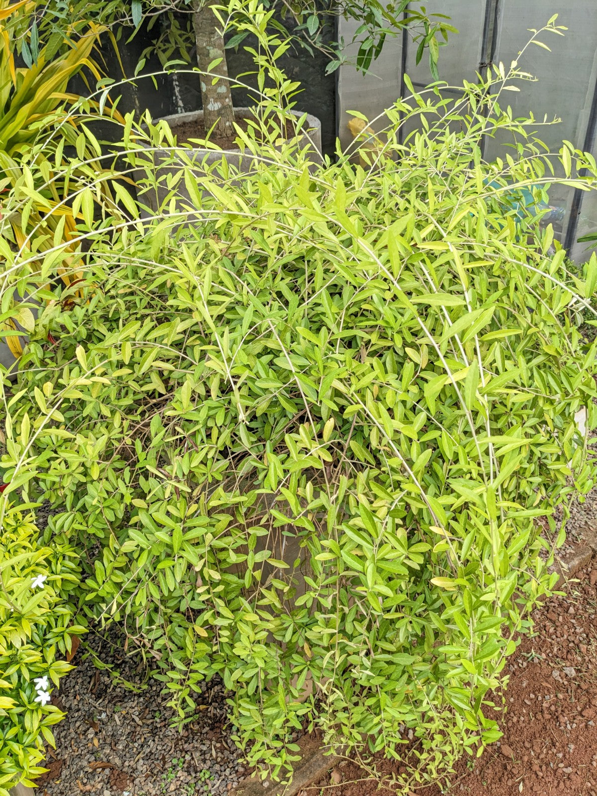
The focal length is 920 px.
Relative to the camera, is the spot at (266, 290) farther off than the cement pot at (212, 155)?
Nope.

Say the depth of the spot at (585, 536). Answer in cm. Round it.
199 centimetres.

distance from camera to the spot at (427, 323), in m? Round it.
1.38 metres.

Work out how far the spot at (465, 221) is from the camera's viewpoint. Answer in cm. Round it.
146 centimetres.

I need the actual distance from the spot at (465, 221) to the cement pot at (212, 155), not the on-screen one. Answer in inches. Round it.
40 inches.

